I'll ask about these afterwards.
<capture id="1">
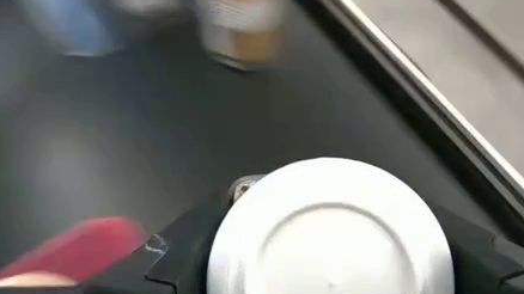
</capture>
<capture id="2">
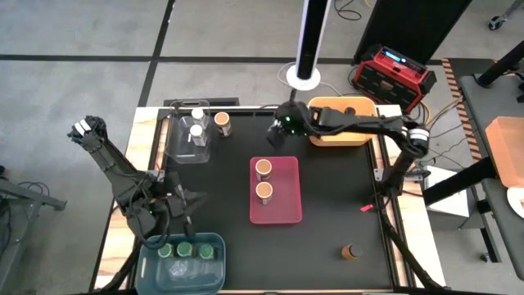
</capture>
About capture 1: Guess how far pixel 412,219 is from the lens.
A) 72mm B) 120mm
A
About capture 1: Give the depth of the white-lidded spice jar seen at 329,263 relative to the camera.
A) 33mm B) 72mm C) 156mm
B
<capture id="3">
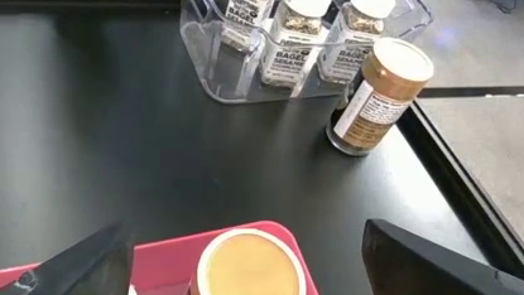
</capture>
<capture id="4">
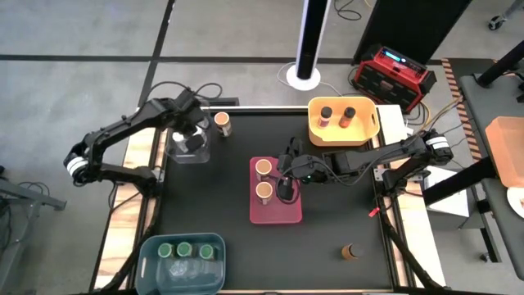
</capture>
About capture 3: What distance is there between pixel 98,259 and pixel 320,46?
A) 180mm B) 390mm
B
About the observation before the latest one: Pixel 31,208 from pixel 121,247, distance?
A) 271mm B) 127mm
A
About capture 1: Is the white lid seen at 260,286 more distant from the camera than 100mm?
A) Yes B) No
B
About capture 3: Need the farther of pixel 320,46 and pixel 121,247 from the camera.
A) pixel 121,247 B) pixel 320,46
B
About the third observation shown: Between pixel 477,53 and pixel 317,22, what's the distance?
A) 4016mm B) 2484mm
B
